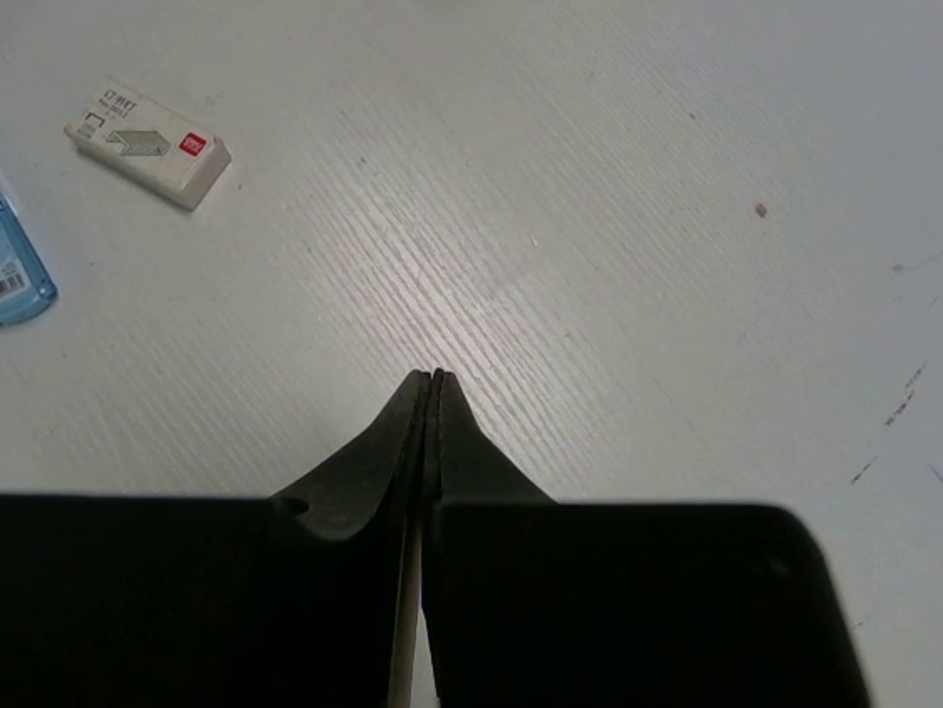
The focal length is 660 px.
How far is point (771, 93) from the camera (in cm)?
32.2
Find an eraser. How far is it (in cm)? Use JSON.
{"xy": [148, 143], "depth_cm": 26.2}
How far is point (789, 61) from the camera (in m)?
0.33
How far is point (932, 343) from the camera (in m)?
0.31
